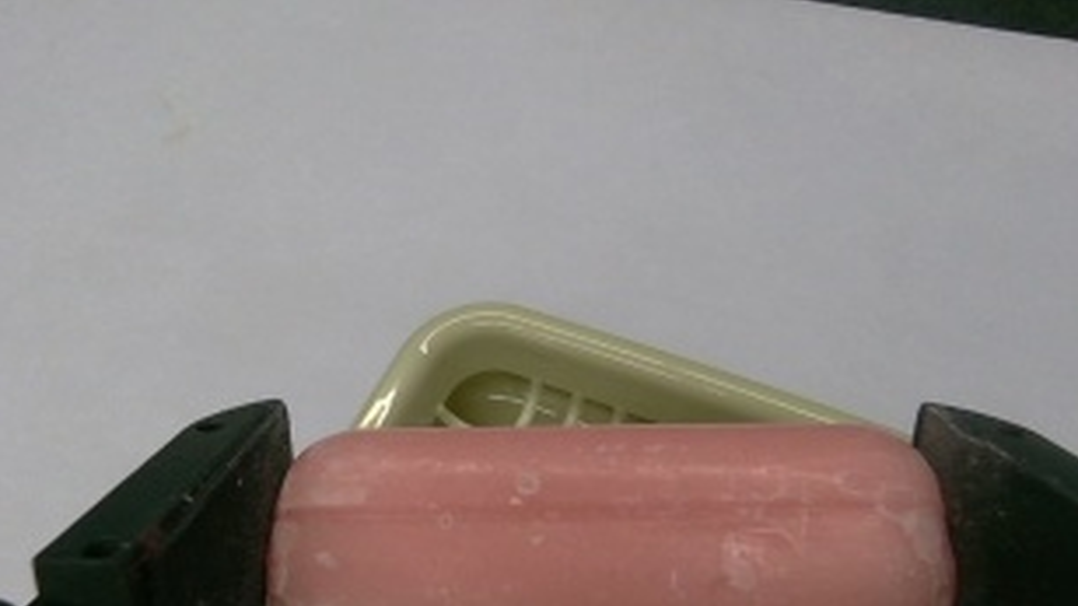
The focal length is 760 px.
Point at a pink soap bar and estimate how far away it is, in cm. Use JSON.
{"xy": [624, 555], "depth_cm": 8.0}
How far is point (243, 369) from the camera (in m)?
0.202
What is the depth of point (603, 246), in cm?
21.3
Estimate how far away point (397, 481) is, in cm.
8.5
